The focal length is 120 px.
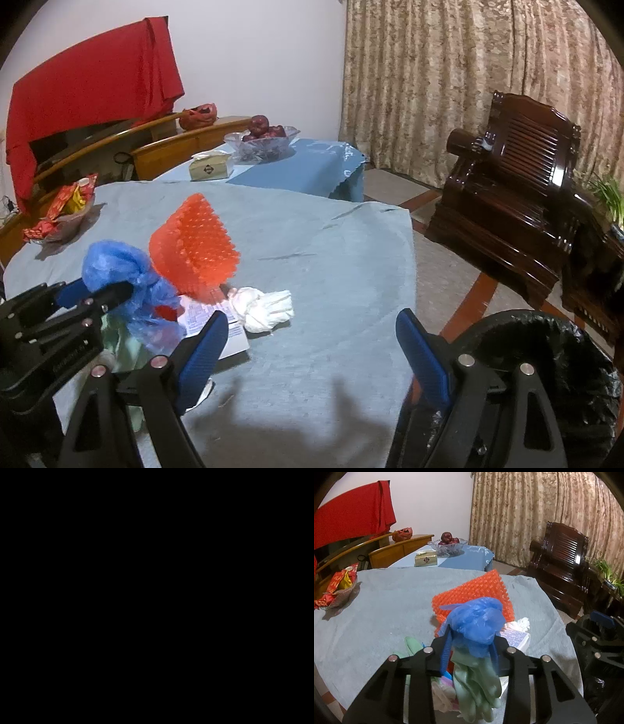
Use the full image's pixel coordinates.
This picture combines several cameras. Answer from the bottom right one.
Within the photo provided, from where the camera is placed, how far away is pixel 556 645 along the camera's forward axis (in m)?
0.205

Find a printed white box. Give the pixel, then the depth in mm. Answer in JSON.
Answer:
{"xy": [515, 636], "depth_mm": 184}

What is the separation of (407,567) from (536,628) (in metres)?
0.618

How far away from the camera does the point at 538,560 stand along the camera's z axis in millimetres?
1107

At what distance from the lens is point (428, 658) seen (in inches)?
2.65

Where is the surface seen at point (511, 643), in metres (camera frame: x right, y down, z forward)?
(0.067, 0.070, 0.172)

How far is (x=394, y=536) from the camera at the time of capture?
40.16 inches

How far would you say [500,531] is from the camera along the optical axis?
6.348ft

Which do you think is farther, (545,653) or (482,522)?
(482,522)

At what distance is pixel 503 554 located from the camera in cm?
212.6

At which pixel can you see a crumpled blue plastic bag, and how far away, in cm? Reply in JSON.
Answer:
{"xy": [476, 619], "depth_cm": 10.2}

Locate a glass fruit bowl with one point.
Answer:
[447, 545]

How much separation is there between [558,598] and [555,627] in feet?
3.561

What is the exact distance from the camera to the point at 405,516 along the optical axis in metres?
1.171

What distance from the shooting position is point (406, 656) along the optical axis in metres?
0.195

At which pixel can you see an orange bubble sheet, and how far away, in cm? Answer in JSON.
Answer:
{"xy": [475, 592], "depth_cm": 19.2}

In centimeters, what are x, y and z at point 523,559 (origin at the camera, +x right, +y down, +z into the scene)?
(97.5, -72.4, 193.4)

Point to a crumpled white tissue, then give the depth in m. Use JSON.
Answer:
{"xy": [523, 622], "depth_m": 0.227}

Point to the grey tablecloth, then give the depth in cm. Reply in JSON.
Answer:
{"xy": [381, 608], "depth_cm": 30.2}

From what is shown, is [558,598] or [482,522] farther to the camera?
[482,522]

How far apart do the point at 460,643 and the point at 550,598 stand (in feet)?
4.567

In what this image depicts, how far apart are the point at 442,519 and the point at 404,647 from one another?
2.112 metres

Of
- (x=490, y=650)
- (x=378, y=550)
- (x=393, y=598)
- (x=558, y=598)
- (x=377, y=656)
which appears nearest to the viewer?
(x=490, y=650)
